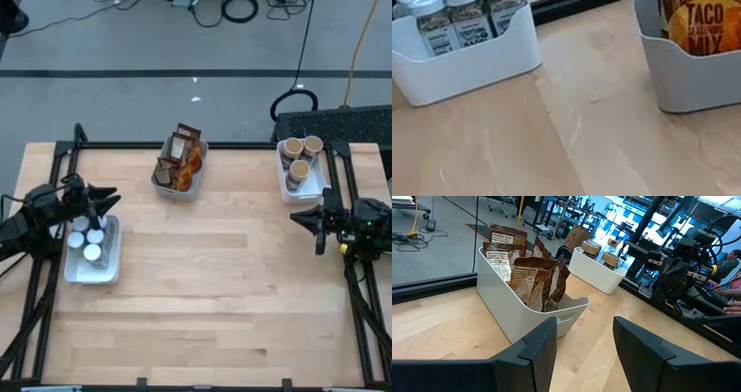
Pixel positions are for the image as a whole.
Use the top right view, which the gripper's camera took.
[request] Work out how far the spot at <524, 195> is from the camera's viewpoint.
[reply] about 37.0 centimetres
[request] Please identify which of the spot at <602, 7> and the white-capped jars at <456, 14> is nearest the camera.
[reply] the white-capped jars at <456, 14>
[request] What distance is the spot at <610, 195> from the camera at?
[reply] about 34.1 centimetres
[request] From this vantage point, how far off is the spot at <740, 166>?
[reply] about 33.0 centimetres
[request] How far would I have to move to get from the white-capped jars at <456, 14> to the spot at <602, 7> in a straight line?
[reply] about 27.5 centimetres
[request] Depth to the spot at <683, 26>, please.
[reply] about 41.3 centimetres
